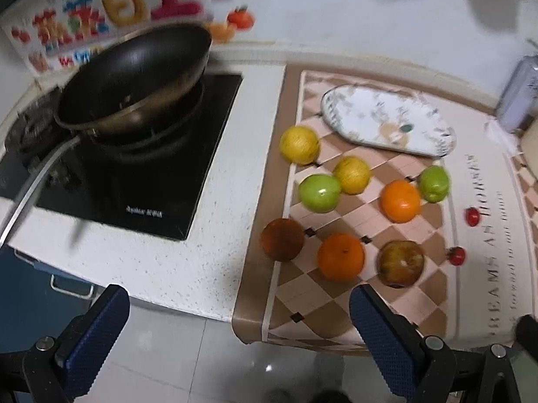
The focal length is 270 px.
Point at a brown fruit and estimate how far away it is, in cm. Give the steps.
Pixel: (282, 239)
Edge pixels: (266, 255), (299, 223)
Span in the image = sqrt((299 - 266)**2 + (255 - 223)**2) = 46 px
Real span ~ 5.8 cm
Depth = focal length * real span / span in the image = 270 * 5.8 / 46 = 34.0 cm
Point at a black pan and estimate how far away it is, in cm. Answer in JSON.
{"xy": [132, 77], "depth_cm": 49.5}
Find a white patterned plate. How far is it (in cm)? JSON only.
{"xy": [389, 121], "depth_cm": 43.9}
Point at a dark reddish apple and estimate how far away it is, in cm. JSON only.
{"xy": [400, 263], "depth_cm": 28.0}
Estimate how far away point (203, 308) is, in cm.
33.8
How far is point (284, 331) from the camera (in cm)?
31.3
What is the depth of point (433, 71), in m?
0.458
